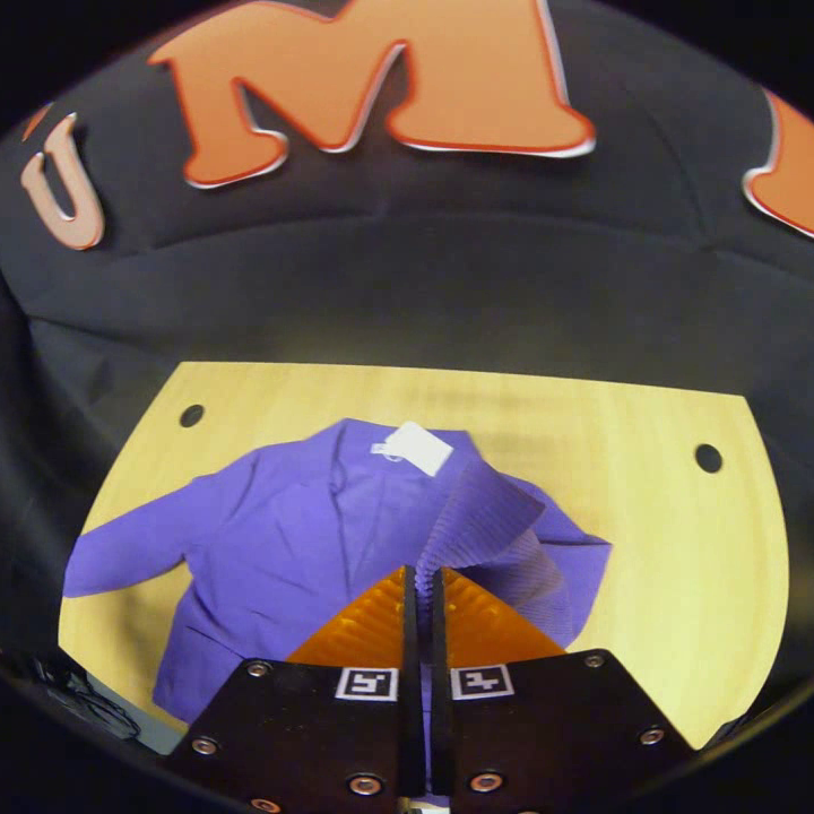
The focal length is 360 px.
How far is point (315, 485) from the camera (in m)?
0.435
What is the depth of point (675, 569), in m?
0.318
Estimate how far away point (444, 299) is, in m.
0.393
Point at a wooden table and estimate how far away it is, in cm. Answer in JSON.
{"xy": [658, 543], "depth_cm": 34.6}
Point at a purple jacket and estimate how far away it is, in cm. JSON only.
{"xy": [285, 543], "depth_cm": 37.9}
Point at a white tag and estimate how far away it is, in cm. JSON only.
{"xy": [417, 448], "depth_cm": 46.5}
